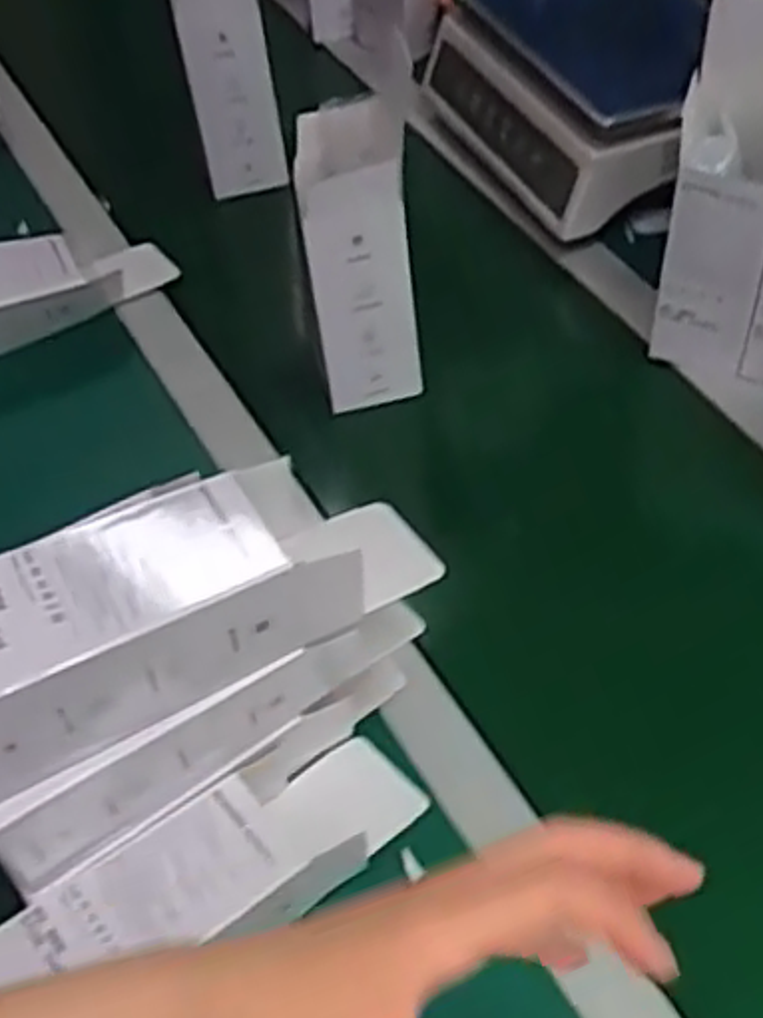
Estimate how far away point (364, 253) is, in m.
0.758
